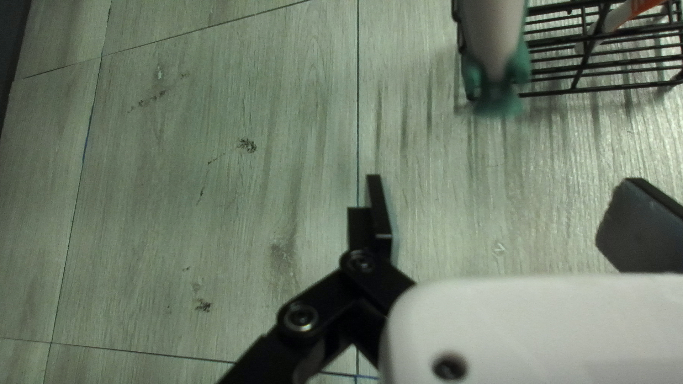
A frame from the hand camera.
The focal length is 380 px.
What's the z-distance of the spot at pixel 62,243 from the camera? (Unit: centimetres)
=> 39.2 centimetres.
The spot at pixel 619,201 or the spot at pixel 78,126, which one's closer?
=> The spot at pixel 619,201.
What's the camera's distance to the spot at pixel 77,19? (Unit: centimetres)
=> 47.0 centimetres.
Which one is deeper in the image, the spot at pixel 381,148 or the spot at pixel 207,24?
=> The spot at pixel 207,24.
